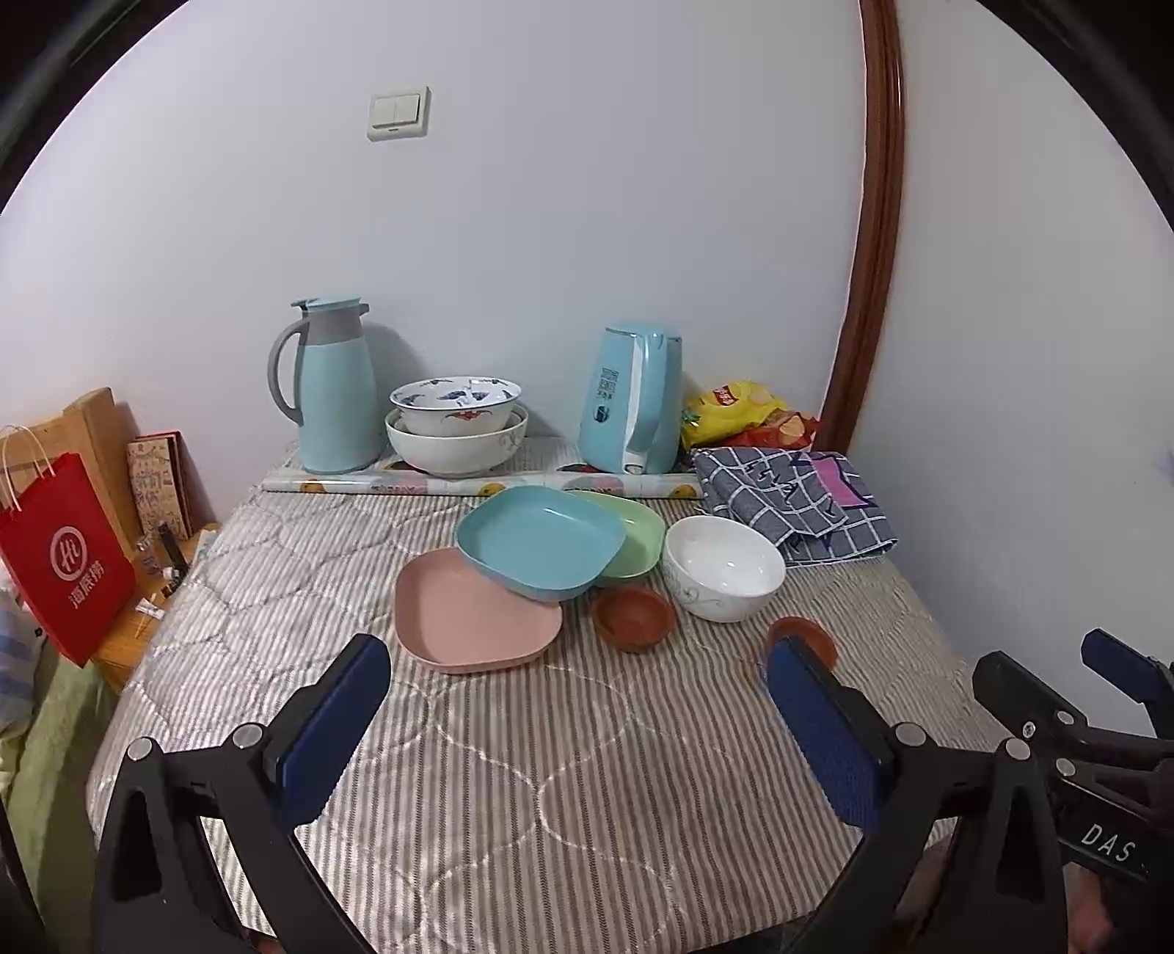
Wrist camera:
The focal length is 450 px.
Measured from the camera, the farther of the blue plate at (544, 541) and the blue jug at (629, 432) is the blue jug.
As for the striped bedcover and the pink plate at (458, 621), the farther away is the pink plate.
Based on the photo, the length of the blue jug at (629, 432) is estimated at 198 mm.
